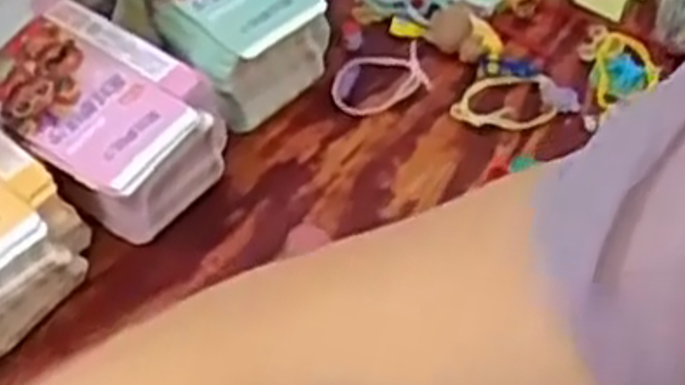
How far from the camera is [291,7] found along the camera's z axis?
66.9 centimetres

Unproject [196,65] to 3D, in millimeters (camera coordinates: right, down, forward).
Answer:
(-80, -70, 651)

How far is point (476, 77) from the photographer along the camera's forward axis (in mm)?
704

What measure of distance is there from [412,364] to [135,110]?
36.6cm

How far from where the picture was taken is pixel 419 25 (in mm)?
723

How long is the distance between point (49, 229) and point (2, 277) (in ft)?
0.125

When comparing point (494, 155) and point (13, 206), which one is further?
point (494, 155)

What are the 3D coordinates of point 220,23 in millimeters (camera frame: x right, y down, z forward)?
(-67, -93, 650)

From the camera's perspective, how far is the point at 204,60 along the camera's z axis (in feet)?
2.138

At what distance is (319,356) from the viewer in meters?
0.289

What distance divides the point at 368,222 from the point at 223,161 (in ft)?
0.301

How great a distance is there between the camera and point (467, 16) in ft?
2.377

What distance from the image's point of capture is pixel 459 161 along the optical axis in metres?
0.676

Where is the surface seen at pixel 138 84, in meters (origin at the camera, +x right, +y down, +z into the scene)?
(-0.107, -0.057, 0.624)

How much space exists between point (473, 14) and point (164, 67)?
0.664 feet

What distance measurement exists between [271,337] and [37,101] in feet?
1.178

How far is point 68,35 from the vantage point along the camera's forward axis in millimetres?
646

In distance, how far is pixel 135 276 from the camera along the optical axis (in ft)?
2.063

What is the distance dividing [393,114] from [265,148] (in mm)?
77
